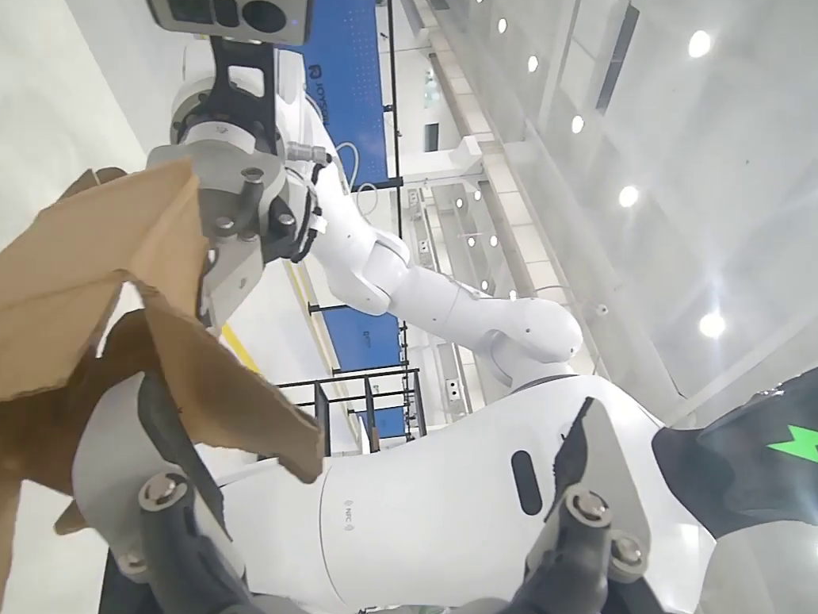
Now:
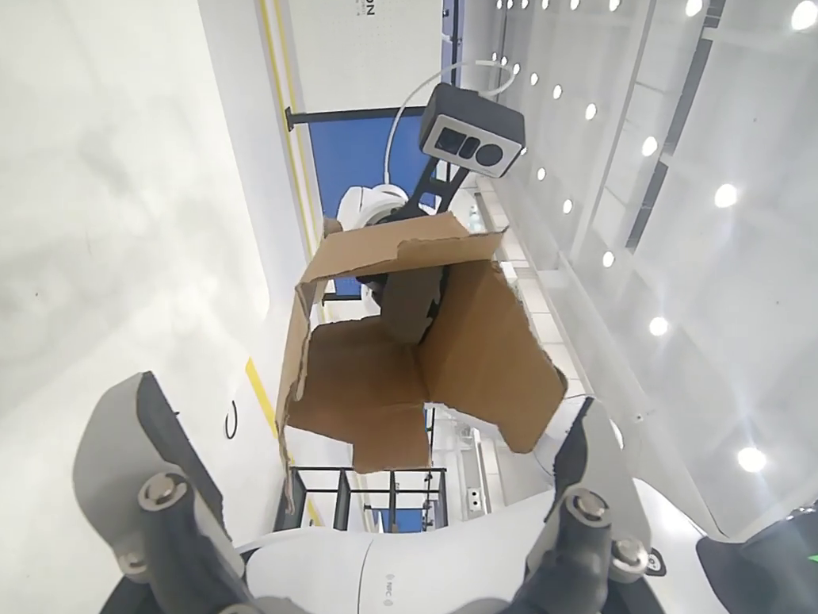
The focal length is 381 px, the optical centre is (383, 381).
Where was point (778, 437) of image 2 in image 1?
[740, 302]
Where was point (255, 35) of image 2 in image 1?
out of view
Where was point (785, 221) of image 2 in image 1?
[760, 70]
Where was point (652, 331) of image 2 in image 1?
[622, 203]
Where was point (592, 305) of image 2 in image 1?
[561, 179]
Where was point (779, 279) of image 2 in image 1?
[751, 136]
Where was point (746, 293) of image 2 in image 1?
[717, 153]
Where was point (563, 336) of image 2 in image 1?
[532, 216]
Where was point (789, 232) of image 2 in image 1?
[764, 82]
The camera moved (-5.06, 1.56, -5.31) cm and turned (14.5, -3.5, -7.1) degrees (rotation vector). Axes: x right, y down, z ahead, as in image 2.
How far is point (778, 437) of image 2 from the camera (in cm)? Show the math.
Match in image 1: (740, 302)
Lens distortion: too large to triangulate
Estimated depth: about 319.9 cm
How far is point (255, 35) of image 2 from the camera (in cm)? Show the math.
Match in image 1: out of view, so can't triangulate
Estimated depth: about 209.1 cm
